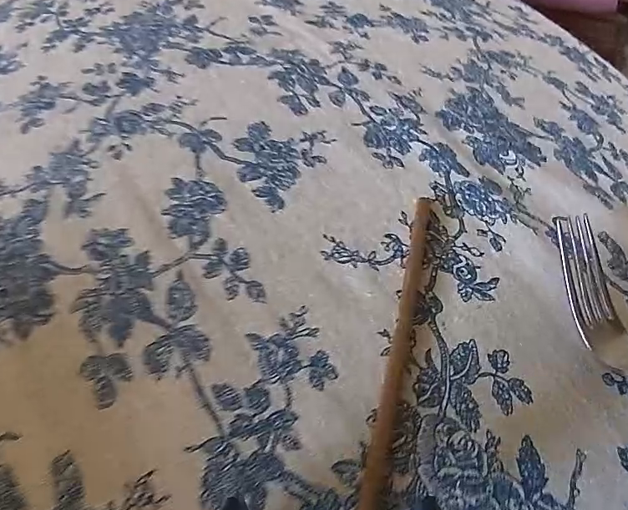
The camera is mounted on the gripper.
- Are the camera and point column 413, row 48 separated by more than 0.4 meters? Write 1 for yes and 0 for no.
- 0
